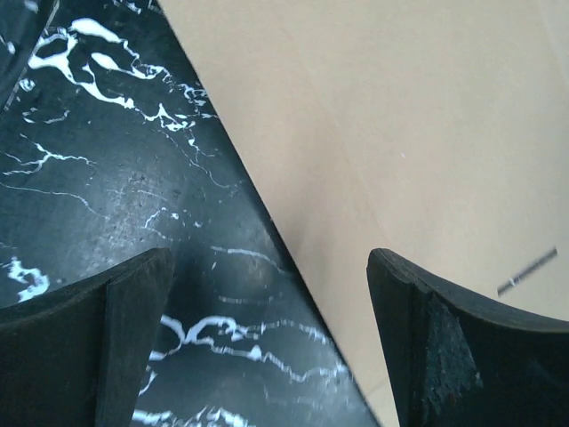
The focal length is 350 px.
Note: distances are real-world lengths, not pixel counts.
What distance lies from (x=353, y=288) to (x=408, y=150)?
0.325ft

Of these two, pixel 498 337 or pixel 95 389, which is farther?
pixel 95 389

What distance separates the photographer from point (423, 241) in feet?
0.764

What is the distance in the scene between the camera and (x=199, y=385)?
0.652 ft

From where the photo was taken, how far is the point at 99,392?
0.301 ft

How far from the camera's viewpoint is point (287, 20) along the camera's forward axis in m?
0.222

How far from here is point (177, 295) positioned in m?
0.199

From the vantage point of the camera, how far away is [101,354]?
93mm

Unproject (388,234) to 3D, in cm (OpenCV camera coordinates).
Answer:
(6.7, 1.1, 22.8)

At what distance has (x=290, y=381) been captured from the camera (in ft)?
0.687

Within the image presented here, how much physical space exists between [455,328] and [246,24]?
0.689 ft

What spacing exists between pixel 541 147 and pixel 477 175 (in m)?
0.061

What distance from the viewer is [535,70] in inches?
10.25

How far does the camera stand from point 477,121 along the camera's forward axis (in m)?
0.247

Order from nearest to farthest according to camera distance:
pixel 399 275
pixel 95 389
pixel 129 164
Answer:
pixel 95 389
pixel 399 275
pixel 129 164

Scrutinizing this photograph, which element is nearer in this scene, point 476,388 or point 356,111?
point 476,388

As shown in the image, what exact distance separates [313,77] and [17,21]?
170 millimetres

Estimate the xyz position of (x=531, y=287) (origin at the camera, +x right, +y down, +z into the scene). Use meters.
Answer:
(0.177, 0.051, 0.249)

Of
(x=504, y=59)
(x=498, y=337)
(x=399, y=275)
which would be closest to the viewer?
(x=498, y=337)

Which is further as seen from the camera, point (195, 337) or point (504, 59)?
point (504, 59)

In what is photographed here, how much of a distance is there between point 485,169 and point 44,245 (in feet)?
0.930

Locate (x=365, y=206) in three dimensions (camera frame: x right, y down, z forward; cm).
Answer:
(5.2, -0.6, 22.6)

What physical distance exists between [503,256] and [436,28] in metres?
0.168
